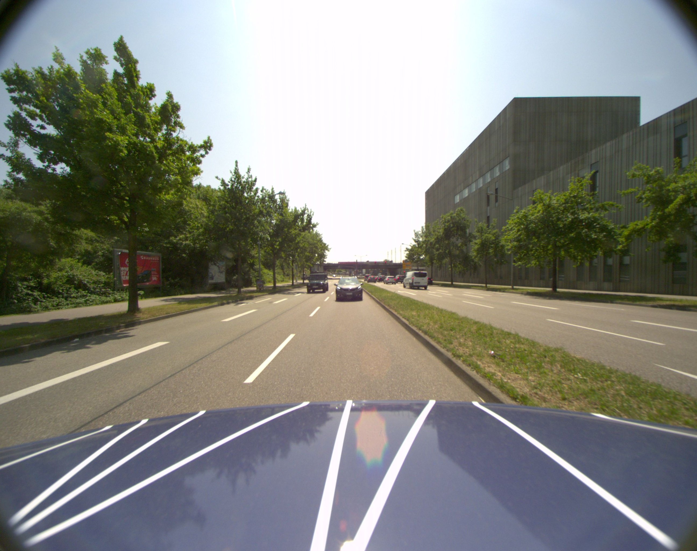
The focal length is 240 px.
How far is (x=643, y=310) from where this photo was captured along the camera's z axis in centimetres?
1245

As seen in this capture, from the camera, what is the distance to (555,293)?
65.6 feet

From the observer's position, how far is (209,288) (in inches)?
1056

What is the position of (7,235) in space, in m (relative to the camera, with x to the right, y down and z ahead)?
(-15.50, -1.95, 11.10)

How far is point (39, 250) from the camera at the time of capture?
1232 cm

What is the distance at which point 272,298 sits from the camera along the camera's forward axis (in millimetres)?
19690

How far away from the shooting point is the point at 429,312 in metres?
9.01

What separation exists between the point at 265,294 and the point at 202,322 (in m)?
12.8

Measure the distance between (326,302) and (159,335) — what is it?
29.9 ft

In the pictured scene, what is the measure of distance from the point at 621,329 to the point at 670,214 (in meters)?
7.94

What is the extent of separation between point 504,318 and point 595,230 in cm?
1703

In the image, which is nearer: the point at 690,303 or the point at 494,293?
the point at 690,303

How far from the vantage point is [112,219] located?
1009cm

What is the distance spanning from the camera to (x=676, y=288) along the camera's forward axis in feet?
58.4

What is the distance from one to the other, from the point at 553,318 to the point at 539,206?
15848 millimetres

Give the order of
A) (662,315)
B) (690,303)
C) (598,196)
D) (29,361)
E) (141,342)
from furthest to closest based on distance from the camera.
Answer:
(598,196), (690,303), (662,315), (141,342), (29,361)

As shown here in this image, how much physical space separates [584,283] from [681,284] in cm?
720

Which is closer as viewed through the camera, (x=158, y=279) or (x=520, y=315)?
(x=520, y=315)

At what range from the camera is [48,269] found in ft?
42.1

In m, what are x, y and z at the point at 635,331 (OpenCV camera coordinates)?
(8.38, 1.56, 7.19)

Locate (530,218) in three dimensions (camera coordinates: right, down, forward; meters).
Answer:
(14.75, -4.87, 20.00)

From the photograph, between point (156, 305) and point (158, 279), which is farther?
point (158, 279)

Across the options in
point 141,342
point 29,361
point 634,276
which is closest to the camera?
point 29,361
